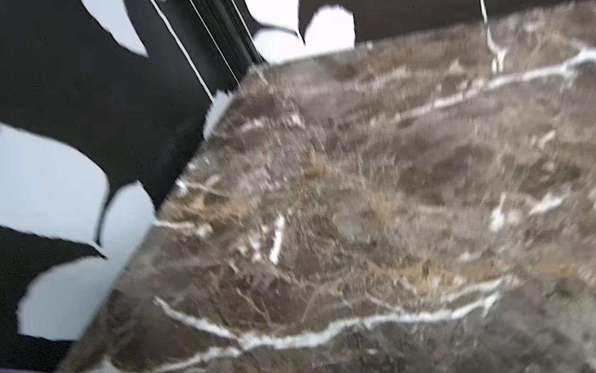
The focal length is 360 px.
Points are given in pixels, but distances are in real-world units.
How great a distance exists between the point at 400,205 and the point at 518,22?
22.2 cm

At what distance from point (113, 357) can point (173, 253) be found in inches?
2.91

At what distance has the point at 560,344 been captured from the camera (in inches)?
5.45

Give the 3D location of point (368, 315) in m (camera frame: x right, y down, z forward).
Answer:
(0.039, 0.067, 0.192)

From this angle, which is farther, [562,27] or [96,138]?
[96,138]

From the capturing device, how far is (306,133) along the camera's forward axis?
13.15 inches

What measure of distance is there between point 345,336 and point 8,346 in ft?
0.769

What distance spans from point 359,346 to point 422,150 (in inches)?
5.54

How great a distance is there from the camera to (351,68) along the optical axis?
0.377 metres

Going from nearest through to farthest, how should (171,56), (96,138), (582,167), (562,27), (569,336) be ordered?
(569,336) → (582,167) → (562,27) → (96,138) → (171,56)

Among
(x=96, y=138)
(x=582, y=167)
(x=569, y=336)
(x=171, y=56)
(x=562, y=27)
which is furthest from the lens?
(x=171, y=56)

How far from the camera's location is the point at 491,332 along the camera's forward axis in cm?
15.6

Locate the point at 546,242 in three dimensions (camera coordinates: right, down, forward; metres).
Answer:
(0.134, 0.028, 0.171)

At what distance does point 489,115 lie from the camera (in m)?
0.252

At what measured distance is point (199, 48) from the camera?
450 mm

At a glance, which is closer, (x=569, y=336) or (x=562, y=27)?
(x=569, y=336)

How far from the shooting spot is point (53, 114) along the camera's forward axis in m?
0.326

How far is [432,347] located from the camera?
0.540 ft

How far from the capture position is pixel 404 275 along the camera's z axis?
7.78 inches

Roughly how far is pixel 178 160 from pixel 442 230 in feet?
0.961

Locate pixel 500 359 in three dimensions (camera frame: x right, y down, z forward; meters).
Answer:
(0.093, 0.074, 0.147)

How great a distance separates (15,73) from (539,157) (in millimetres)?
365
